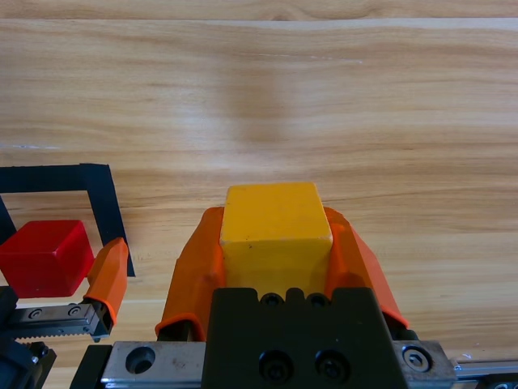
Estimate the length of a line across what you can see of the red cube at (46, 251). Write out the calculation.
Physical size ≈ 5.4 cm
Edge pixels: (45, 221), (48, 297)
Size in the image = √((48 - 45)² + (297 - 221)²) = 76 px
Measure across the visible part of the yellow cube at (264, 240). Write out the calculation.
Physical size ≈ 3.9 cm
Edge pixels: (220, 243), (331, 237)
Size in the image = √((331 - 220)² + (243 - 237)²) = 111 px
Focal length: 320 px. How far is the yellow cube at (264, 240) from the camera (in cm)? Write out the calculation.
Distance = focal length · physical size / size in the image = 320 · 3.9 / 111 = 11.2 cm
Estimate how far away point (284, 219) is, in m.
0.120
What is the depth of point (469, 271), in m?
0.285
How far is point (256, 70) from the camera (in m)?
0.193
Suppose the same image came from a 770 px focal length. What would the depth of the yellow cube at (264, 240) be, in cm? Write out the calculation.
Distance = focal length · physical size / size in the image = 770 · 3.9 / 111 = 27.1 cm
